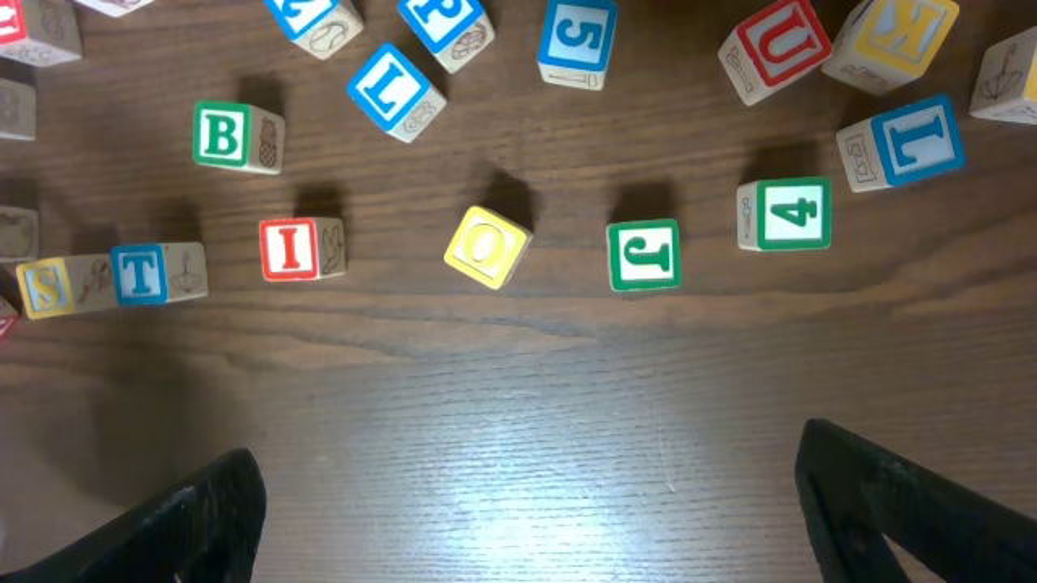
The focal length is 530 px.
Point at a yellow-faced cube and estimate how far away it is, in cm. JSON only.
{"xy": [491, 240], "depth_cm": 23.9}
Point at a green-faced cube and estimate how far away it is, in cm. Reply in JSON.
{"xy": [783, 204], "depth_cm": 22.2}
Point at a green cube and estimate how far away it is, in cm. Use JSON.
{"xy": [238, 131], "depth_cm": 25.0}
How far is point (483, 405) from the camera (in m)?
0.28
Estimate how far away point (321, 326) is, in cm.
28.8
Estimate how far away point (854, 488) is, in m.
0.08
